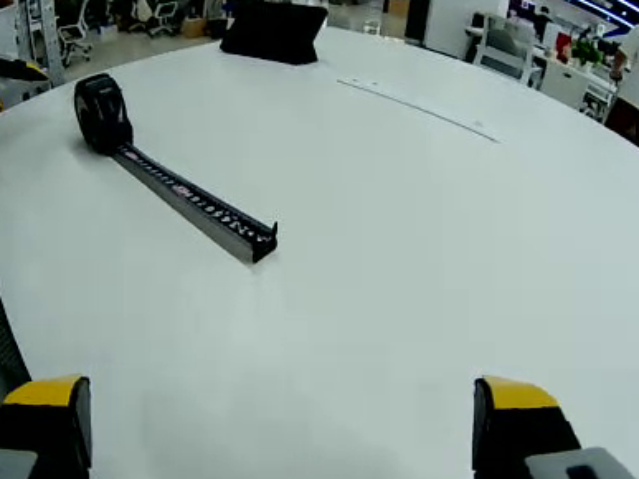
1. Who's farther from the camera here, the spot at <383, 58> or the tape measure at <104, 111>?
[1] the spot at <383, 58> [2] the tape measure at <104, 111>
1
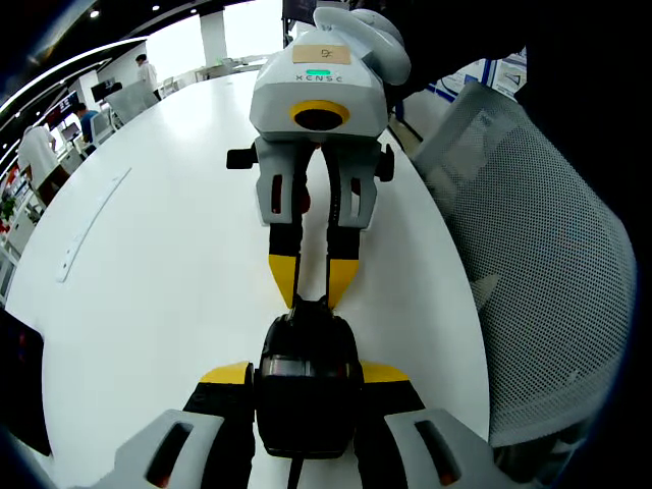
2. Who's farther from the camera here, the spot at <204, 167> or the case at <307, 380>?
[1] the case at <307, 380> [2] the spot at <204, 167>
2
